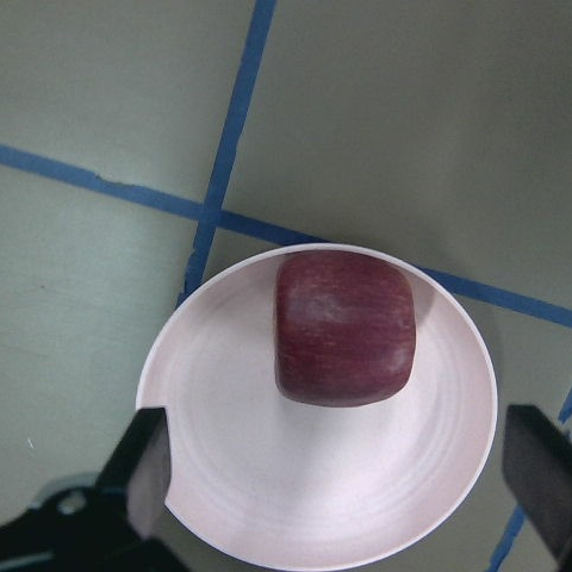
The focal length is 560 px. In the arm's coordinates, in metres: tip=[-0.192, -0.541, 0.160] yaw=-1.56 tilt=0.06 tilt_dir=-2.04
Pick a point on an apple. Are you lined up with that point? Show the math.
Apple: at (344, 306)
Where the gripper would land: (315, 331)
Offset right in the image ≈ 0.013 m
Offset up in the image ≈ 0.010 m
Image right, in the arm's axes = (cos(yaw), sin(yaw)) = (cos(-1.56), sin(-1.56)) = (0.011, -1.000)
Image up, in the arm's axes = (-sin(yaw), cos(yaw)) = (1.000, 0.011)
Move = offset right × image right + offset up × image up = 0.013 × (0.011, -1.000) + 0.010 × (1.000, 0.011) = (0.010, -0.013) m
Goal = tip + move = (-0.192, -0.541) + (0.010, -0.013) = (-0.182, -0.554) m
Distance to move = √(0.010² + (-0.013)²) = 0.016 m
Lined up (within 0.02 m)? 0.016 < 0.02, so yes
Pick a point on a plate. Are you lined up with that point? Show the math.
Plate: at (288, 485)
Where the gripper would land: (315, 331)
Offset right in the image ≈ -0.012 m
Offset up in the image ≈ -0.123 m
Image right, in the arm's axes = (cos(yaw), sin(yaw)) = (cos(-1.56), sin(-1.56)) = (0.011, -1.000)
Image up, in the arm's axes = (-sin(yaw), cos(yaw)) = (1.000, 0.011)
Move = offset right × image right + offset up × image up = -0.012 × (0.011, -1.000) + (-0.123) × (1.000, 0.011) = (-0.123, 0.011) m
Goal = tip + move = (-0.192, -0.541) + (-0.123, 0.011) = (-0.315, -0.530) m
Distance to move = √((-0.123)² + 0.011²) = 0.123 m
Lined up (within 0.02 m)? 0.123 ≥ 0.02, so no
